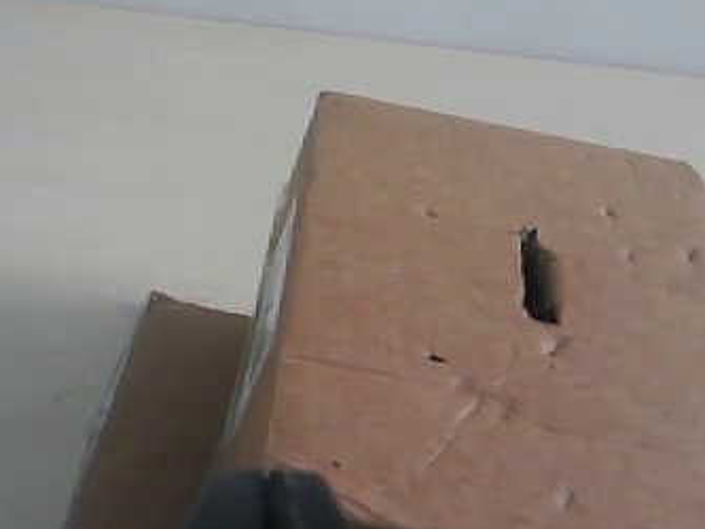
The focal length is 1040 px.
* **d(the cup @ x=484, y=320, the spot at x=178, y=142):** not in this picture
